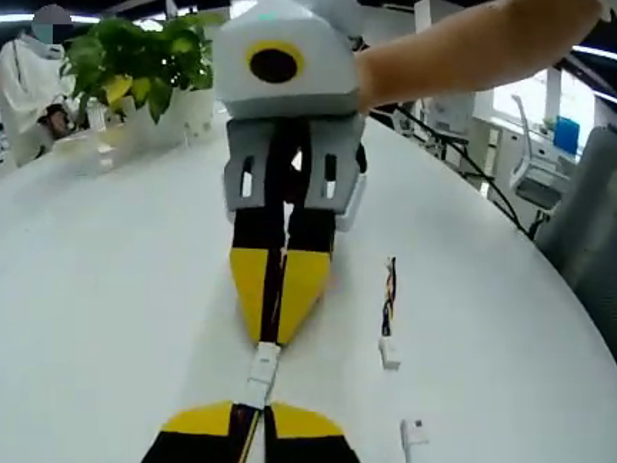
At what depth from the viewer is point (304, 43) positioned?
0.121 meters

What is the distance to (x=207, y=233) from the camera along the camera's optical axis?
251 mm

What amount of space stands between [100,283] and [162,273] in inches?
1.98

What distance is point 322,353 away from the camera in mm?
148

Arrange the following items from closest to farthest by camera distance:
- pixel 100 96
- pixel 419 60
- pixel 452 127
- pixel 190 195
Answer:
pixel 419 60 → pixel 190 195 → pixel 100 96 → pixel 452 127

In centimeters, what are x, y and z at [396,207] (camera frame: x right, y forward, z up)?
(9.5, 31.5, 2.6)

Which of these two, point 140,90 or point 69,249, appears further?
point 140,90

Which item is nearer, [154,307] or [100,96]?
[154,307]

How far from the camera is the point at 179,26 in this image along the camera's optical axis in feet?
1.447

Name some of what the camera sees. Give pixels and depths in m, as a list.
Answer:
- white table (16,295): 0.156 m
- person (30,73): 0.710 m
- potted plant (139,59): 0.417 m

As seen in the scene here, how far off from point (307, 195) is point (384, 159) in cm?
37.5

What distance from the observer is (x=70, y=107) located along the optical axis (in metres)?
0.852

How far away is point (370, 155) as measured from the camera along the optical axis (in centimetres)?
50.5

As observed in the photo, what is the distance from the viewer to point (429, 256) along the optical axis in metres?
0.236

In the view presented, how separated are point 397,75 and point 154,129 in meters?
0.474

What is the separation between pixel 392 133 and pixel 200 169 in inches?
19.88

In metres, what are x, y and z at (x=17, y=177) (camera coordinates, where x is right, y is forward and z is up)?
(-0.772, 0.524, 0.181)

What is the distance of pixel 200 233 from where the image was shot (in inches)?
9.86
